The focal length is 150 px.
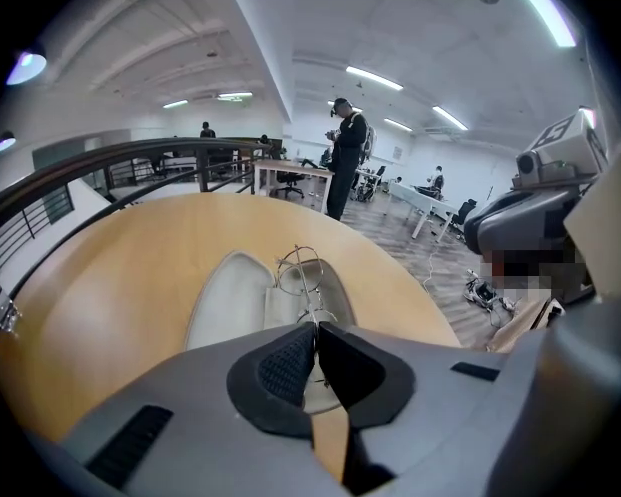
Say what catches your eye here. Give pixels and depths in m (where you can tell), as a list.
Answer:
- glasses [294, 270]
- person [345, 157]
- case [228, 297]: 0.145 m

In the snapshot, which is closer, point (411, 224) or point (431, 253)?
point (431, 253)

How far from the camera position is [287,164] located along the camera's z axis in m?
1.81

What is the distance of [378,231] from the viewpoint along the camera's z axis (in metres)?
2.44

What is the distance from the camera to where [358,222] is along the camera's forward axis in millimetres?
2610

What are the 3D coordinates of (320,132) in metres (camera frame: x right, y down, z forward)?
(0.341, -4.264, 4.738)

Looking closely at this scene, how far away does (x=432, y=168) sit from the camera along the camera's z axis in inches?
178.43

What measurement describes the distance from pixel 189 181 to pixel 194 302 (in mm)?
4720

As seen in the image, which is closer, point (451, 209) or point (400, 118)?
point (451, 209)

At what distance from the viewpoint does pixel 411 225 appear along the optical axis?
9.922 ft

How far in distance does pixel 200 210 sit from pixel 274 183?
10.659 feet

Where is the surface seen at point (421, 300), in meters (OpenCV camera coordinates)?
(0.199, 0.094, 0.226)

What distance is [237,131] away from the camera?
4.35 meters

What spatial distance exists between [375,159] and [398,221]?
12.208 ft

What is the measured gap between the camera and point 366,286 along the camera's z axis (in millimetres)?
239

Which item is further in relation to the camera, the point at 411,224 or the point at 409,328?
the point at 411,224

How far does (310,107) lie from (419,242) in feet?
18.13

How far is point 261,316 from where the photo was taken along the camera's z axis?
0.517ft
